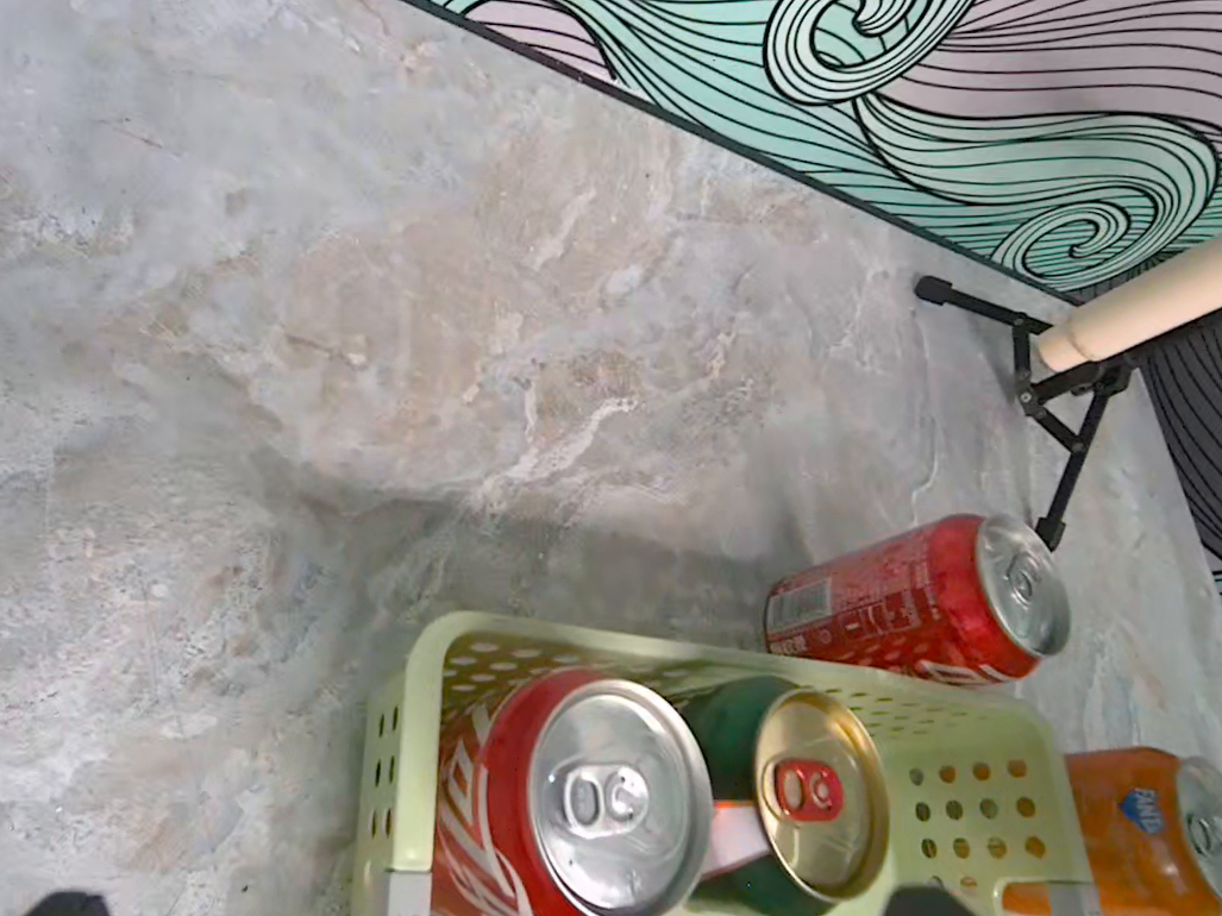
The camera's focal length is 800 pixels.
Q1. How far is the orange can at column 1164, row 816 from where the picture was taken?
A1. 31cm

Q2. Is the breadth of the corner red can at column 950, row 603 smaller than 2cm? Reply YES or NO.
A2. NO

